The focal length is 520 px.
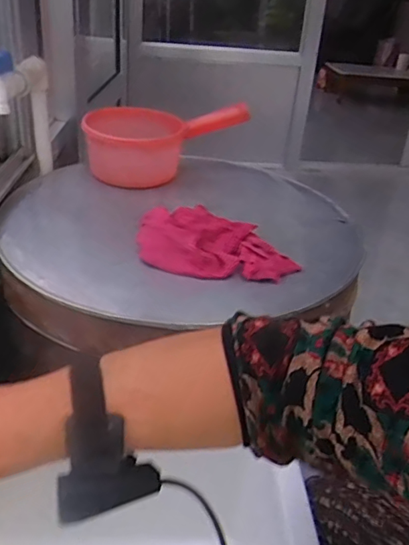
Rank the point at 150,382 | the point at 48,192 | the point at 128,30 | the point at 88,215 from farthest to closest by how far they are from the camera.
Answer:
the point at 128,30
the point at 48,192
the point at 88,215
the point at 150,382

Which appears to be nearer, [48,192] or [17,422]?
[17,422]

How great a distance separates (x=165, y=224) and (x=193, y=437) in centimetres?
35.1

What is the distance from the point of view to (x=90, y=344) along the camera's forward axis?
58.4 cm

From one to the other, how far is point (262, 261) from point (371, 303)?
1.267 m

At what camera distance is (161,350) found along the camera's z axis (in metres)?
0.348

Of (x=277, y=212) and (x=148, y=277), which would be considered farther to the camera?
(x=277, y=212)

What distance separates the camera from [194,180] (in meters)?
0.900

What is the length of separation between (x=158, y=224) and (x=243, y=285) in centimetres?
13.3

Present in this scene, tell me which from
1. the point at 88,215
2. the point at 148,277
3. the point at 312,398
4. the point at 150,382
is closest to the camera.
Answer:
the point at 312,398

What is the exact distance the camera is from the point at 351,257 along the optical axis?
0.705 meters

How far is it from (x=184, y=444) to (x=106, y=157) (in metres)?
0.580

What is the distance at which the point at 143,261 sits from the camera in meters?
0.645

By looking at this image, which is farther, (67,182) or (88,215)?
(67,182)

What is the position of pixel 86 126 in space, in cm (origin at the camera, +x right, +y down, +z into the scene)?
(-18.9, -23.6, 82.8)

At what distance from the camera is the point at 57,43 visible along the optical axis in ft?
3.659

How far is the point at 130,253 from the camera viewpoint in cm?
66.3

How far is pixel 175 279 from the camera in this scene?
61.9 cm

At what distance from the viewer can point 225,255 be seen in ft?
2.097

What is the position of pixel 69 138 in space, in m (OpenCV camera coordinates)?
(-0.330, -0.327, 1.260)

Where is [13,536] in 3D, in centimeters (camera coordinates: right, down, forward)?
(-20.2, 28.0, 56.8)

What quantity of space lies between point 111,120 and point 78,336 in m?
0.451

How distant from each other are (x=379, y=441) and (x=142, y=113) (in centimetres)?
79.6
